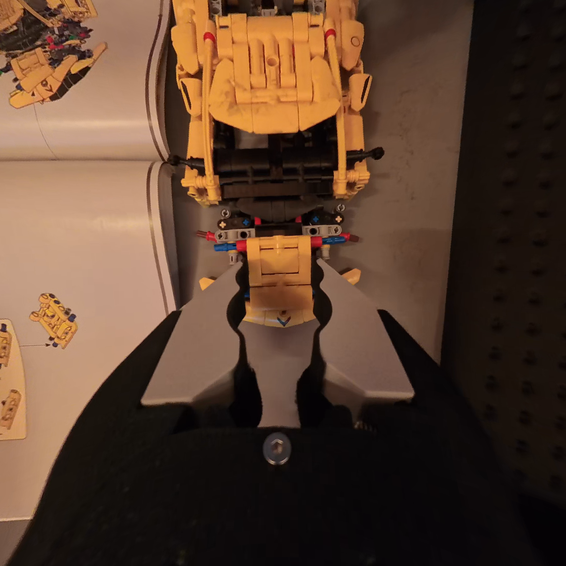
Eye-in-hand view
Between the yellow car at (272, 122) and the point at (536, 254), the lens is nearest to the yellow car at (272, 122).
The camera is separated from the small yellow panel block at (280, 275) by 15.1 cm.
From the lens, the point at (248, 25) is about 12.3 cm away.
In this photo, of the grey counter at (407, 183) and the point at (265, 111), the one closer to the camera is the point at (265, 111).
The range from the camera to the point at (160, 183) is 15.9 cm.
Of the point at (246, 65) and the point at (26, 21), the camera is closer to the point at (246, 65).
From where the picture was taken, the point at (538, 440) is about 16.9 cm away.
